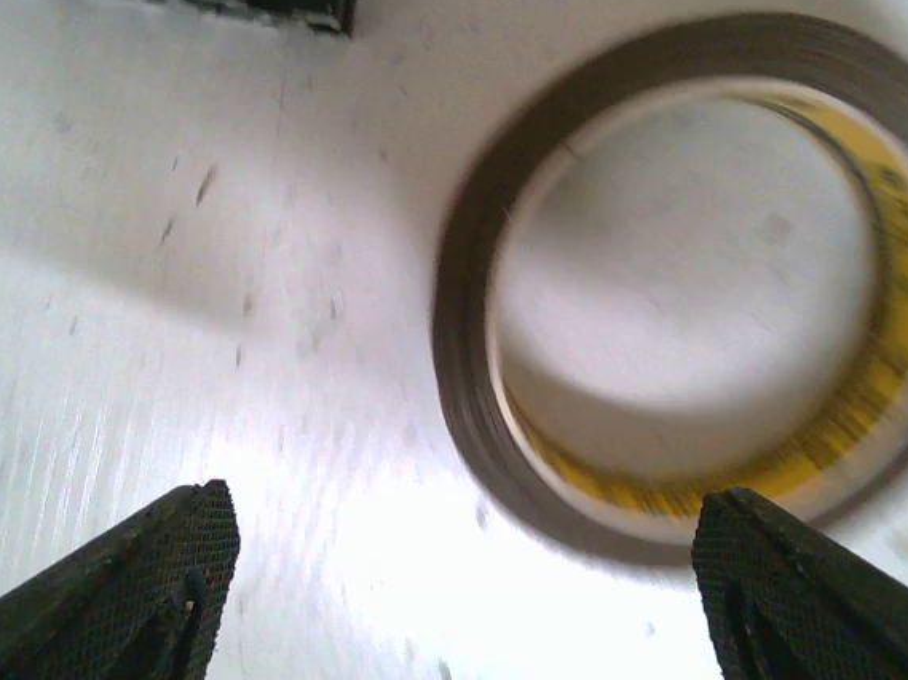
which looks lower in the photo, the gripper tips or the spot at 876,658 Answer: The spot at 876,658
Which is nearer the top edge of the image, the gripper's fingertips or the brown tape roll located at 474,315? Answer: The brown tape roll located at 474,315
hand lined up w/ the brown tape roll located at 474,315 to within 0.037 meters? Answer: Yes
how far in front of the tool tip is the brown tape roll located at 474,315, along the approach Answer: About 3.5 centimeters
